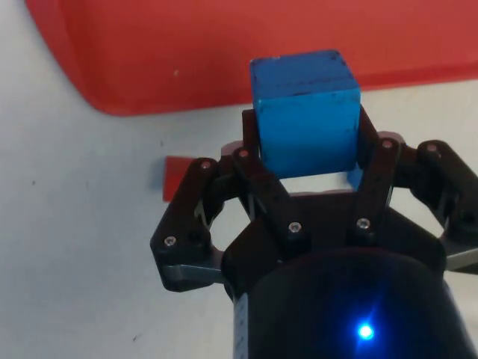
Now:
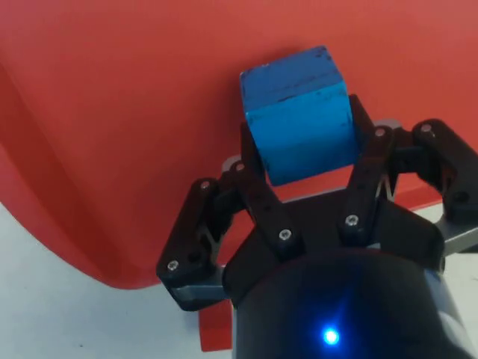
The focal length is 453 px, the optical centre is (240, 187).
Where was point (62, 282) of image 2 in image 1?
[34, 98]
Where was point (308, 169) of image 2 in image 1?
moved
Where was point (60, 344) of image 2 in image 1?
[12, 176]
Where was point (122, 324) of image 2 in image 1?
[84, 165]
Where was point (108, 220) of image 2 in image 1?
[102, 32]
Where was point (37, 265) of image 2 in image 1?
[13, 71]
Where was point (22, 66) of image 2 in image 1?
out of view
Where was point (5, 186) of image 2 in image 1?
out of view
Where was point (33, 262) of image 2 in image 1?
[10, 66]
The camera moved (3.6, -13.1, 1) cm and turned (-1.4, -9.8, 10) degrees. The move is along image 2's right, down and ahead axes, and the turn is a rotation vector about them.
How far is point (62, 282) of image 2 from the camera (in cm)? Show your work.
Same point in image 1: (34, 98)
Lens distortion: small
With the camera's turn undone = (34, 98) rotated by (1.4, 9.8, -10) degrees = (108, 121)
Parallax in y = 121 - 282 = -161 px
Pixels from centre = 121 - 187 = -66 px
Depth = (focal length * move down - pixels from centre * move ahead) / parallax = (453 * (-13.1) - (-66) * 1) / (-161) = (-5934.3 - (-66)) / (-161) = -5868.3 / (-161) = 36.4 cm
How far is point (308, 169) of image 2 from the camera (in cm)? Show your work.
Same point in image 1: it moved, so can't triangulate
Depth ≈ 21.9 cm
